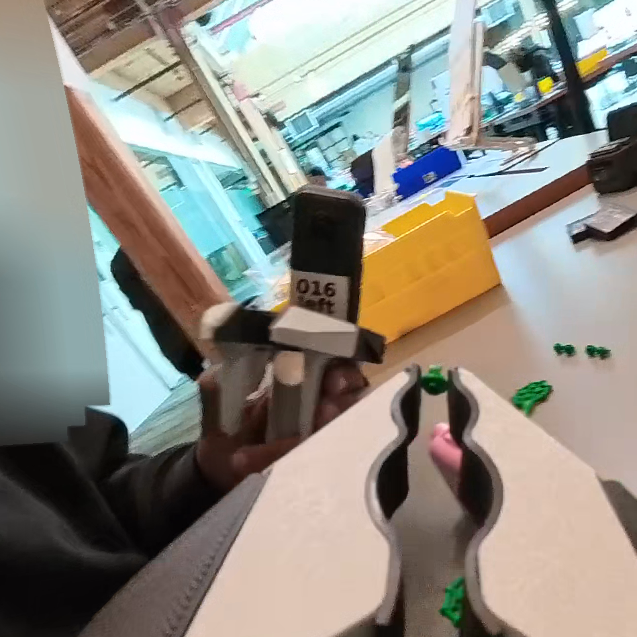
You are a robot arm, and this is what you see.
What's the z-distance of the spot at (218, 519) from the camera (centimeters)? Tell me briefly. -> 8.7 cm.
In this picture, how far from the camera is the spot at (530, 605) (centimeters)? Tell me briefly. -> Somewhere near 6.1 cm.
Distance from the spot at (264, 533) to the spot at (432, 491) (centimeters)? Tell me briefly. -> ~25.7 cm
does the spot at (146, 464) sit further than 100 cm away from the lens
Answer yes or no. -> no
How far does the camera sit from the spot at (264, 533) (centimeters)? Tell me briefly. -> Approximately 8.2 cm.
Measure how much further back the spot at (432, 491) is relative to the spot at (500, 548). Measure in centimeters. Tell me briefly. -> Roughly 24.3 cm farther from the camera.
